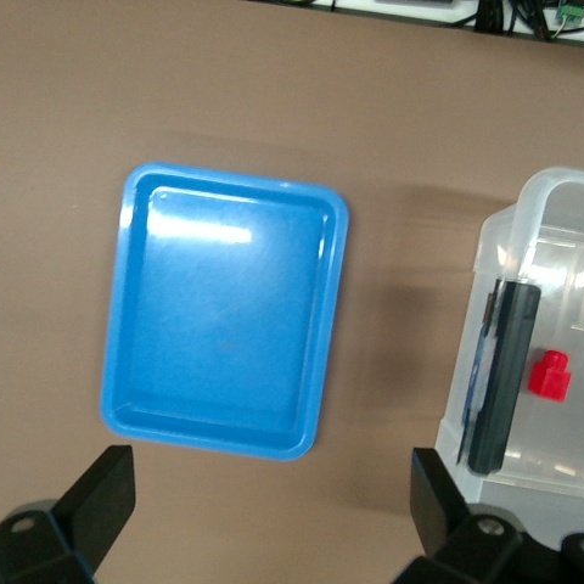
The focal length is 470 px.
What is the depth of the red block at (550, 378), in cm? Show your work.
Actual span ≈ 5.6 cm
Edge pixels: (545, 397), (558, 351)
Apparent span = √((558 − 545)² + (397 − 351)²) = 48 px
Depth = focal length × actual span / apparent span = 470 × 5.6 / 48 = 54.8 cm
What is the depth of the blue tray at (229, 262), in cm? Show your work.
Actual span ≈ 32.9 cm
Edge pixels: (201, 446), (240, 176)
Apparent span = √((240 − 201)² + (446 − 176)²) = 273 px
Depth = focal length × actual span / apparent span = 470 × 32.9 / 273 = 56.6 cm
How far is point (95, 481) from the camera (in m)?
0.127
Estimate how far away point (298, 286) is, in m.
0.582
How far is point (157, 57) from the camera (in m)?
0.559
